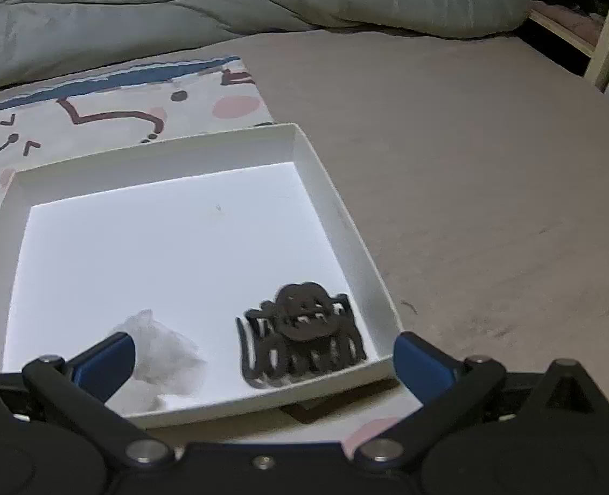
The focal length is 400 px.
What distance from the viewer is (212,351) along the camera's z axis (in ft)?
0.957

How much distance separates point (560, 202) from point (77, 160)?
608mm

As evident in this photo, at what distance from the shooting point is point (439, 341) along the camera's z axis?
0.334 meters

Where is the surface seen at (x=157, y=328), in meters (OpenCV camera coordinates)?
(-0.103, 0.058, 0.267)

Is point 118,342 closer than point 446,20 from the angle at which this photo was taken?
Yes

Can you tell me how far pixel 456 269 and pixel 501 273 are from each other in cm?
5.5

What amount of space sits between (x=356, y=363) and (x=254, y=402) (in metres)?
0.080

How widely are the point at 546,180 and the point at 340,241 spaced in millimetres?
377

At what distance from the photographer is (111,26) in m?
0.586

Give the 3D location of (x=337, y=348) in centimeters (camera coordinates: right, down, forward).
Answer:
(2.3, 6.8, 26.5)

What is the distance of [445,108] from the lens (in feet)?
1.972

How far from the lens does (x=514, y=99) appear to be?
2.189 ft

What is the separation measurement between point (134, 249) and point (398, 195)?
0.291 metres

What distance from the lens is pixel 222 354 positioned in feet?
0.954

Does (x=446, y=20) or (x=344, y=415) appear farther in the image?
(x=446, y=20)

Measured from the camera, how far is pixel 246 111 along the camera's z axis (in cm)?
49.2

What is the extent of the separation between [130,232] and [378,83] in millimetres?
481

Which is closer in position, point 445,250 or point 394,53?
point 445,250

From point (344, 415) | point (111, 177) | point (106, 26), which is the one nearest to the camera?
point (344, 415)

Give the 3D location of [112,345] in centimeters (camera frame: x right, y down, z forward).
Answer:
(-5.8, 3.0, 11.0)

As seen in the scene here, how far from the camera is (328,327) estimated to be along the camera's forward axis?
0.259m

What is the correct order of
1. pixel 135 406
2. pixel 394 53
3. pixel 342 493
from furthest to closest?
pixel 394 53 → pixel 135 406 → pixel 342 493

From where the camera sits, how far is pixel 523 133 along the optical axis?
58.5 cm
